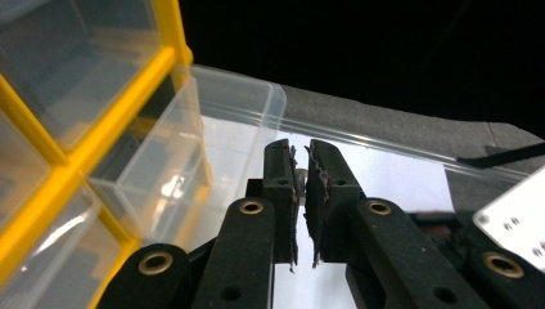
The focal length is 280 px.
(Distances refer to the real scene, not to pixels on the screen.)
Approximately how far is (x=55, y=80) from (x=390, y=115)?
1465mm

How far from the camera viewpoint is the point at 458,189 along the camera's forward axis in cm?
119.0

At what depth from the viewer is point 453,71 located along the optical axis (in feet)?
3.652

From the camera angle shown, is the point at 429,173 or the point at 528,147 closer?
the point at 429,173

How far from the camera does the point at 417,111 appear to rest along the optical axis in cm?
132.4

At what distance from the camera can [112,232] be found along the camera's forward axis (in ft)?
0.635

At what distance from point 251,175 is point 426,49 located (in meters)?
1.151

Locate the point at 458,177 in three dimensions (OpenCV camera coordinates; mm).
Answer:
(834, 102, 1231)

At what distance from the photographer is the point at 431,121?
1.420 meters

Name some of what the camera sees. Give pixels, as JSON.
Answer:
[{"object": "clear drawer", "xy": [193, 148]}]

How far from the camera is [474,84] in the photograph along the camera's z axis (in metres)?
1.147

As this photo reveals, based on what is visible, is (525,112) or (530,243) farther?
(525,112)

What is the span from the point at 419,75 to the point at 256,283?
1.316m

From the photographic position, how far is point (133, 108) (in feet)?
0.588

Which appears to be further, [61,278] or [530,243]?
[530,243]

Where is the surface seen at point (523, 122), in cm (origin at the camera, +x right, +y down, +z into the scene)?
(117.1, -14.5, 128.0)

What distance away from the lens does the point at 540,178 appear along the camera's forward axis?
0.205m

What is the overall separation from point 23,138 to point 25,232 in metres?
0.041
